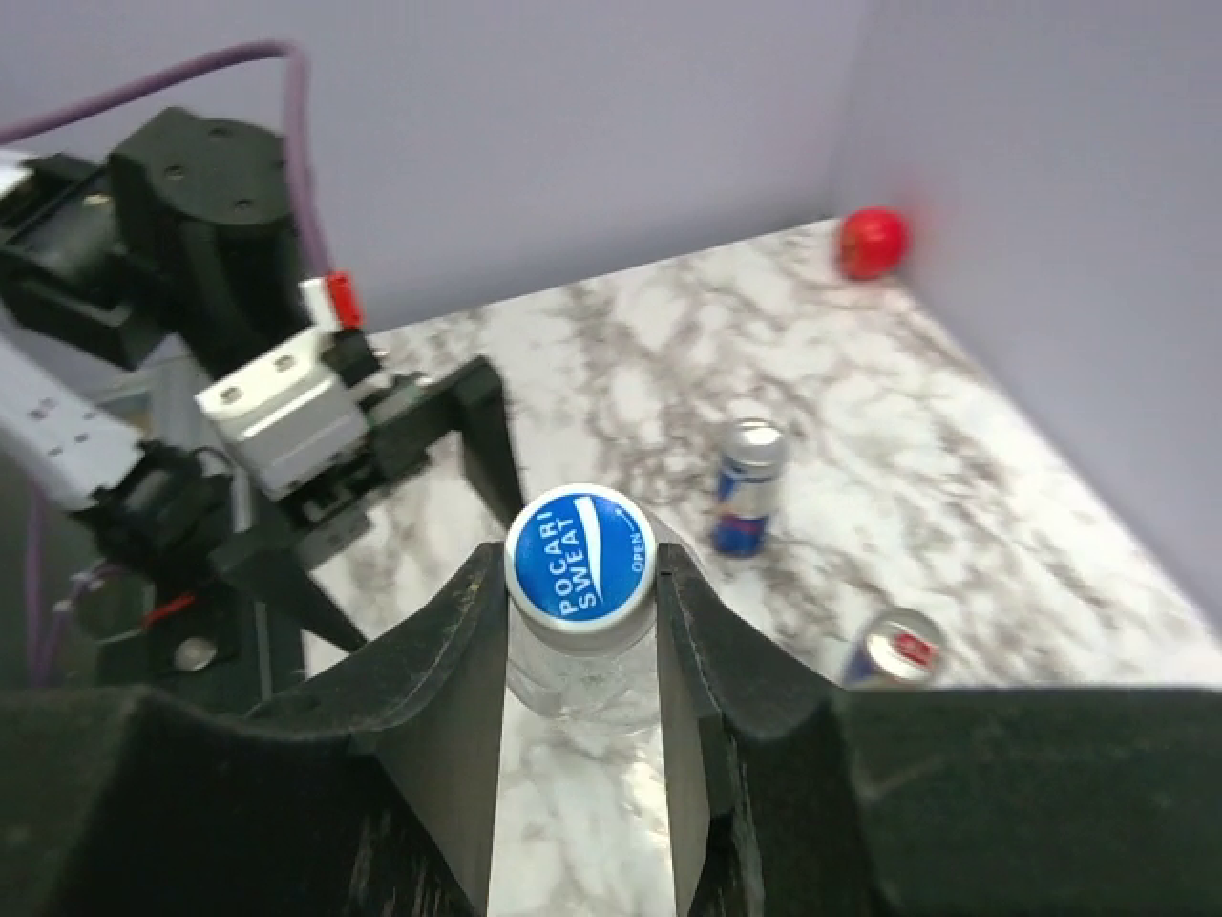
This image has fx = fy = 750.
(1) If the marble at 927,501 were pushed a little toward the left edge of the frame, would it get farther from the centre?
Solution: no
(2) If the robot pushed the blue cap at 579,545 sideways toward the marble at 927,501, would it push to the right or left, as seen by the camera?
Solution: right
